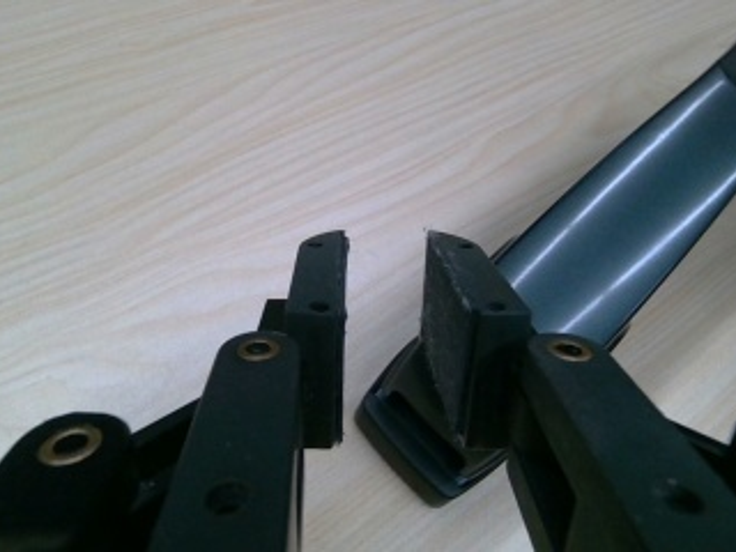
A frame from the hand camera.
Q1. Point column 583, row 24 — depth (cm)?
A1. 35.1

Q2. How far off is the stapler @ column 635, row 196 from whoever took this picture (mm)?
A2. 155

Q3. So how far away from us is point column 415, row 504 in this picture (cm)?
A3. 17.5

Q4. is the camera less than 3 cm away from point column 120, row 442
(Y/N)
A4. N

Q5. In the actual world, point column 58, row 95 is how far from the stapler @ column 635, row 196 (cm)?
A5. 26.6

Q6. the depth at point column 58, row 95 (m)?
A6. 0.248

